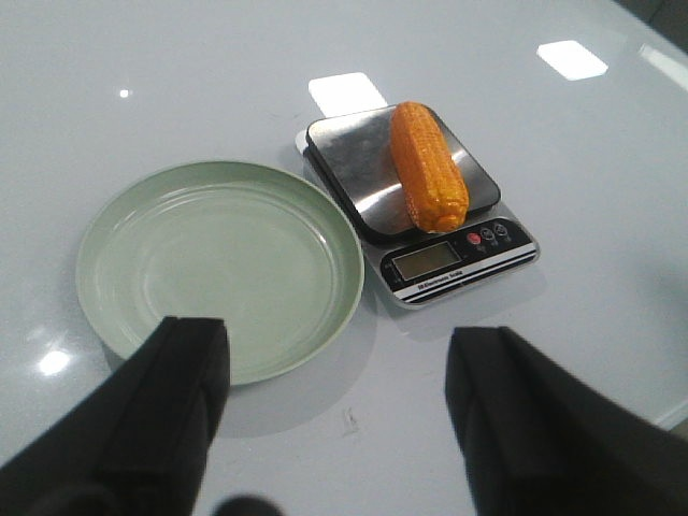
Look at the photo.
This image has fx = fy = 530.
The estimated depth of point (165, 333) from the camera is 0.10 meters.
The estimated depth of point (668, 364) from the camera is 0.43 meters.
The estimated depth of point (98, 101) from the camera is 0.51 meters.
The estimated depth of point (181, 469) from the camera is 0.08 meters.
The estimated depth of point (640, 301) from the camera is 0.46 meters.
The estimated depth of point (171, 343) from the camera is 0.10 meters.
